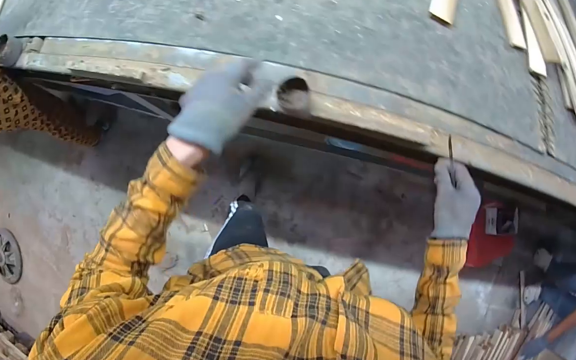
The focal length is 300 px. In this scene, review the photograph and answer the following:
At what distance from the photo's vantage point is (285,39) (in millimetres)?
516

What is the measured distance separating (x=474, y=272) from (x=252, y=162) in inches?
48.14

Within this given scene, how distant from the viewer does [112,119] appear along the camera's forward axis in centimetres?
131.5

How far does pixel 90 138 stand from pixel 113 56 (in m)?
0.90

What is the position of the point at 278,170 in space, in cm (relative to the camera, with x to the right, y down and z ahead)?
(-4.4, -4.1, 135.7)

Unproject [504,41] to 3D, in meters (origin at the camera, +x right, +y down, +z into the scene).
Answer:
(0.508, -0.301, 0.502)

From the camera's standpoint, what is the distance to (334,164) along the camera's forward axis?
1.34 m

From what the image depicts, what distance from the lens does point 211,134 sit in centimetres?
29.0

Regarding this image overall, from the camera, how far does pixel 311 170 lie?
1.35 m

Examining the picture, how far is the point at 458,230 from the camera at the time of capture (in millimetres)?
371

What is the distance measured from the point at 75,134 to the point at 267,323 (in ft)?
4.25

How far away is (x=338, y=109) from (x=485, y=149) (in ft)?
1.01

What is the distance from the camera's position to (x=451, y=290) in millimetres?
371

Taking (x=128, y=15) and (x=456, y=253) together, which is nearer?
(x=456, y=253)

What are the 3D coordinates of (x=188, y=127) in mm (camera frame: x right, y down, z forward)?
(-100, -54, 292)

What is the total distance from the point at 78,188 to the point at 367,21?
157.0 cm

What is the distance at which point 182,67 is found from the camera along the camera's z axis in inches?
20.22

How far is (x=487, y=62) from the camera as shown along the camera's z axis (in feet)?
1.63

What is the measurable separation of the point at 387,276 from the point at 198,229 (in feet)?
2.91
